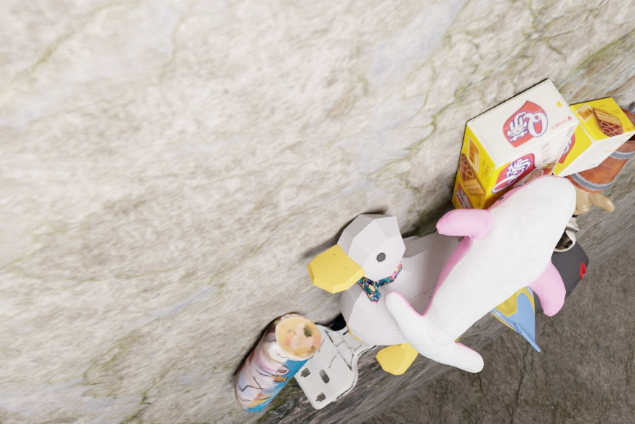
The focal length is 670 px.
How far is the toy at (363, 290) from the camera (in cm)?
87.0
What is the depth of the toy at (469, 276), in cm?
79.7
